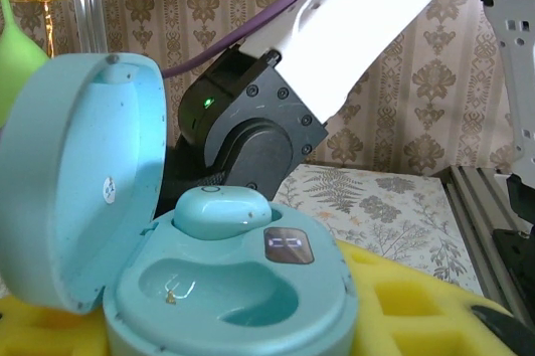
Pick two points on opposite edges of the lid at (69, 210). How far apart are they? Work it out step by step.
Actual span ~ 3.5 cm
Opposite edges: (49, 306), (102, 54)
Span in the image = sqrt((102 - 49)**2 + (306 - 54)**2) = 258 px
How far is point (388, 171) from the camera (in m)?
0.750
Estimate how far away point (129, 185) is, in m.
0.086
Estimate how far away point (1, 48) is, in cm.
42.0
